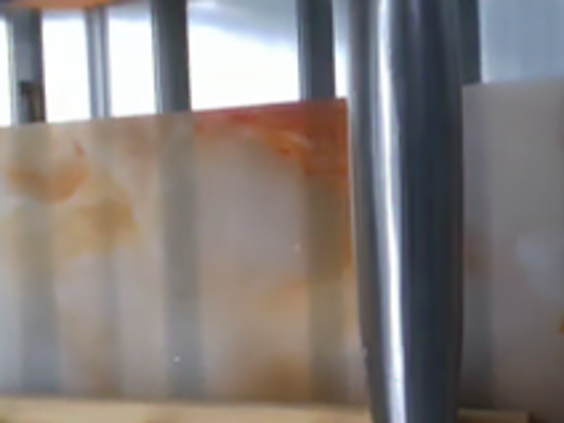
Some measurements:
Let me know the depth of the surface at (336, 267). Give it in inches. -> 12.8 inches
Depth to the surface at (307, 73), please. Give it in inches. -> 12.9 inches
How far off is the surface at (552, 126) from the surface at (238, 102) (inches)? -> 3.3 inches
